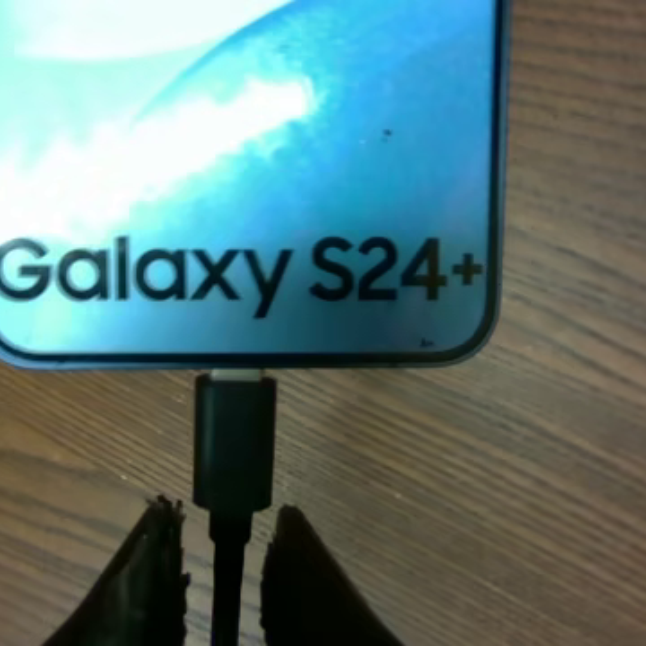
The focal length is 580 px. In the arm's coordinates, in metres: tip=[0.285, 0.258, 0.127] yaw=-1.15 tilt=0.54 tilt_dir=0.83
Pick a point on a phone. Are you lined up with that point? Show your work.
Phone: at (234, 151)
Going straight down, the gripper lands at: (237, 533)
Gap right in the picture ≈ 0.004 m
Gap up in the picture ≈ 0.056 m
Picture right, in the arm's axes = (cos(yaw), sin(yaw)) = (cos(-1.15), sin(-1.15)) = (0.408, -0.913)
Picture up, in the arm's axes = (-sin(yaw), cos(yaw)) = (0.913, 0.408)
Move = gap right × picture right + gap up × picture up = 0.004 × (0.408, -0.913) + 0.056 × (0.913, 0.408) = (0.053, 0.019) m
Goal = tip + move = (0.285, 0.258) + (0.053, 0.019) = (0.338, 0.277) m
Length of the move = √(0.053² + 0.019²) = 0.056 m
Lined up (within 0.02 m)? 0.056 ≥ 0.02, so no
